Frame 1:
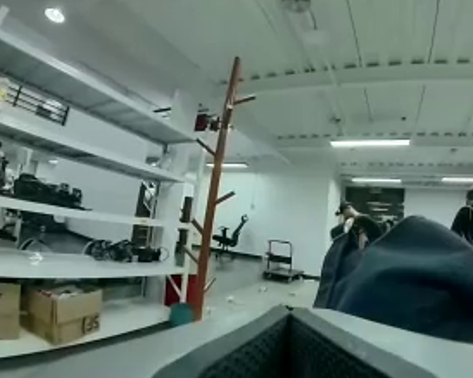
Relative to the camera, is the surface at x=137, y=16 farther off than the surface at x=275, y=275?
no
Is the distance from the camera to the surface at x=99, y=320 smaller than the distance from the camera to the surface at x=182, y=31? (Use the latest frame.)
yes
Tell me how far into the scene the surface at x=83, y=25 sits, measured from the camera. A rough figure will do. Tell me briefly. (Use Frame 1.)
I'd estimate 2.2 metres.
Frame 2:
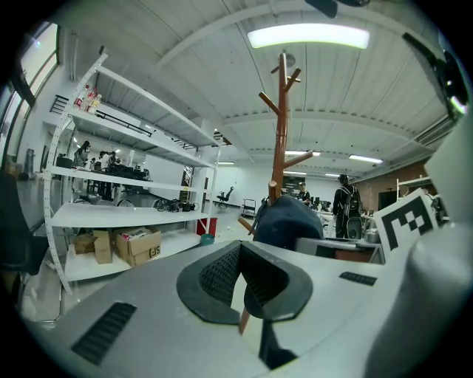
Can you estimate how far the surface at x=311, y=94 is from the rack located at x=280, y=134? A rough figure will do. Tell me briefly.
The distance is about 2.2 metres.
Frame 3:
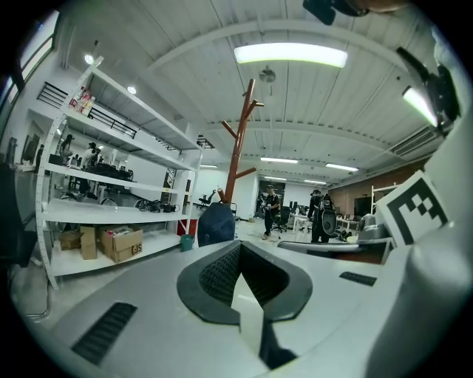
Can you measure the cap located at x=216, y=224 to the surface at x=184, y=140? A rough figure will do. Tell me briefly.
Just about 1.8 metres.
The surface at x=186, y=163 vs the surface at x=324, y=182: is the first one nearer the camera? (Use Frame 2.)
yes
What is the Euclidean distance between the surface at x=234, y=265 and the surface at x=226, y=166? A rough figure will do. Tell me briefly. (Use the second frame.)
Estimated: 5.7 metres.
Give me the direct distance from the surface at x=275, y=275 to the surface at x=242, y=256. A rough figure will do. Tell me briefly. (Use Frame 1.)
My estimate is 1.0 metres.
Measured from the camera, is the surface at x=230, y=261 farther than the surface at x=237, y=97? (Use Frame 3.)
no
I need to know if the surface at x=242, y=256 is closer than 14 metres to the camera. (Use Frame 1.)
yes
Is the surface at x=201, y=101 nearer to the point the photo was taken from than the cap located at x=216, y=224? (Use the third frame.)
no
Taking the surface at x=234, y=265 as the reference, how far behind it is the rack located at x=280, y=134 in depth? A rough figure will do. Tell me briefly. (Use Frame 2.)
0.2 metres behind.
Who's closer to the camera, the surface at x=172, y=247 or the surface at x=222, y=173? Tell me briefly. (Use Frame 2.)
The nearer one is the surface at x=172, y=247.
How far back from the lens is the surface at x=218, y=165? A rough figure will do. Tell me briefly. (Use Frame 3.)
About 5.5 metres from the camera.
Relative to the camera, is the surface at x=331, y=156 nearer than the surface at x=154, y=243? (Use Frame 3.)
no
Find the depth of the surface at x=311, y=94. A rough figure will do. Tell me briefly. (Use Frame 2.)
Somewhere near 1.4 metres.
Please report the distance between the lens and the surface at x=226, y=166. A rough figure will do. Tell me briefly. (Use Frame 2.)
I'd say 5.6 metres.
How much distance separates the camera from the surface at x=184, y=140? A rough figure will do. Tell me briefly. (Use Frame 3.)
About 1.7 metres from the camera.
